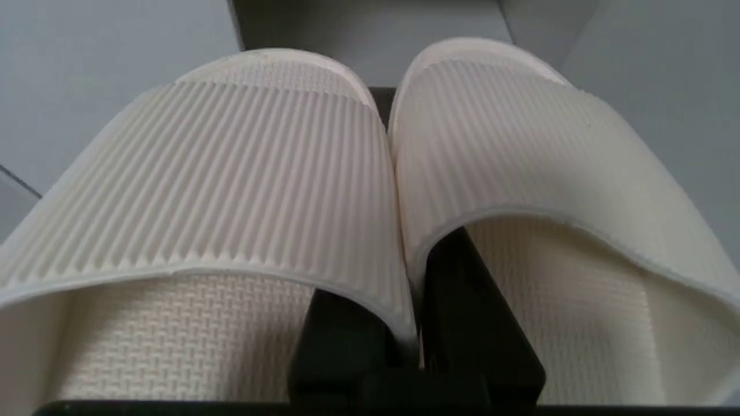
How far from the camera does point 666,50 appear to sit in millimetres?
261

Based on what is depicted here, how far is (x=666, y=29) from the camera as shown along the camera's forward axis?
0.845ft

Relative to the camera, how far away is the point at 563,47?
0.358m

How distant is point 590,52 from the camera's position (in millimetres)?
329

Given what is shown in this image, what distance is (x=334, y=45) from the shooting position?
0.417 m

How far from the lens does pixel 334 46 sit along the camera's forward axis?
417 millimetres

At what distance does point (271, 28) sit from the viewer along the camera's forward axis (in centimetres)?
41.1

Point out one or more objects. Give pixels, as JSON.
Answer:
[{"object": "white slippers", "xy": [278, 150]}]
